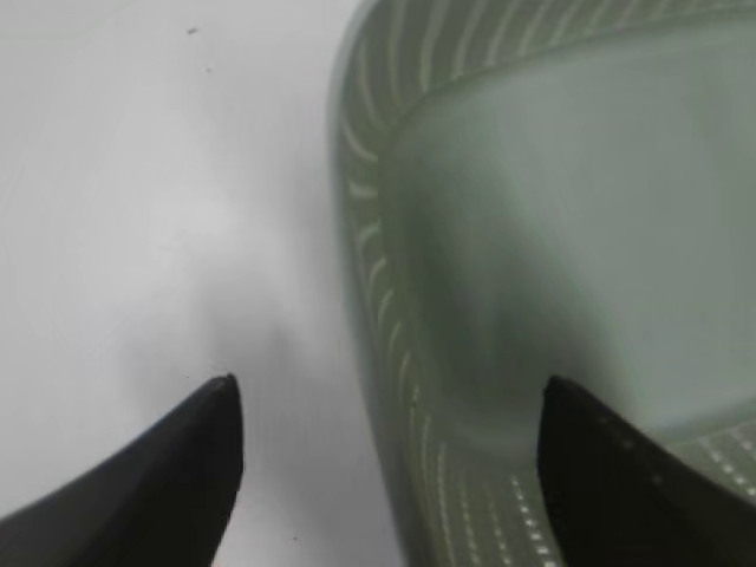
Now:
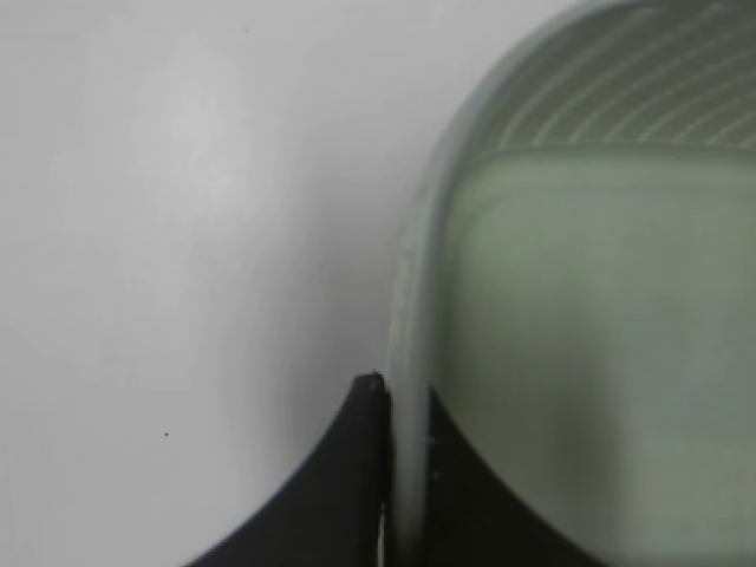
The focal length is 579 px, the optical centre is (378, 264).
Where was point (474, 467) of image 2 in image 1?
on the gripper
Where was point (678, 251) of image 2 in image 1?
out of view
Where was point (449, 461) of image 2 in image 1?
on the gripper
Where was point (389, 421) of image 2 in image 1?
on the gripper
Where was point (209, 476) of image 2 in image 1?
out of view
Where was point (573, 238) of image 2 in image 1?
out of view
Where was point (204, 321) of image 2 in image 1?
out of view
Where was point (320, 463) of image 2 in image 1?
on the gripper
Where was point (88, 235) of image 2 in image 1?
out of view
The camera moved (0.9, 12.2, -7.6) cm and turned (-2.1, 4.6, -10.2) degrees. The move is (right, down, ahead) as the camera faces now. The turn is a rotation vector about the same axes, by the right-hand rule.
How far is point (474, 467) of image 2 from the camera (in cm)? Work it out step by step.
Same point in image 1: it moves with the camera, so can't triangulate
Estimated depth: about 8.4 cm
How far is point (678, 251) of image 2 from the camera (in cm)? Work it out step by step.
Same point in image 1: out of view, so can't triangulate
Estimated depth: about 21.4 cm
